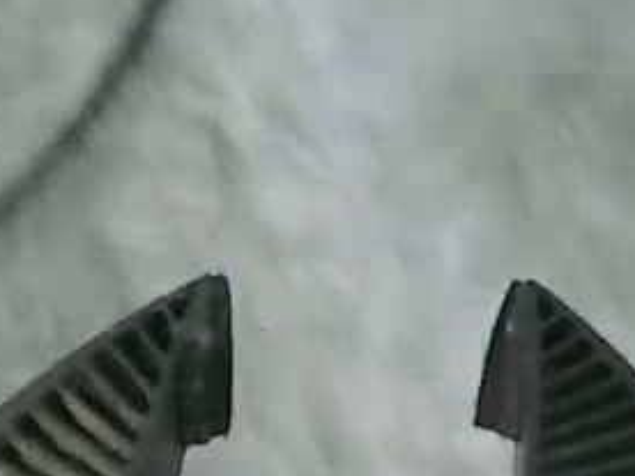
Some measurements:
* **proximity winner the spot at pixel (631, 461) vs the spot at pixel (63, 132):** spot at pixel (631, 461)
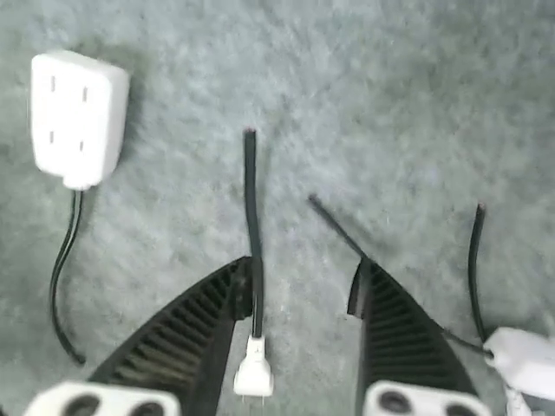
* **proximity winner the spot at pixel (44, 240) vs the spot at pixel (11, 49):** spot at pixel (11, 49)
